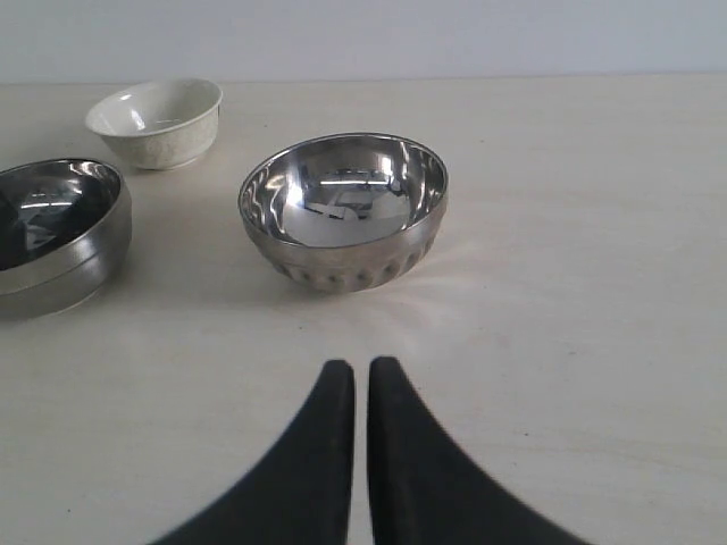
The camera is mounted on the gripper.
Give me the depth of the smooth steel bowl near (47, 226).
The camera depth at the smooth steel bowl near (47, 226) is 41.7 centimetres.

Distance between the small white bowl near (156, 119) and the ribbed steel bowl near (344, 210) please
A string stretched from the small white bowl near (156, 119) to the ribbed steel bowl near (344, 210) would measure 29.6 centimetres.

Please identify which of the small white bowl near (156, 119) and the ribbed steel bowl near (344, 210) is nearest the camera.
Of the ribbed steel bowl near (344, 210) and the small white bowl near (156, 119), the one nearer the lens is the ribbed steel bowl.

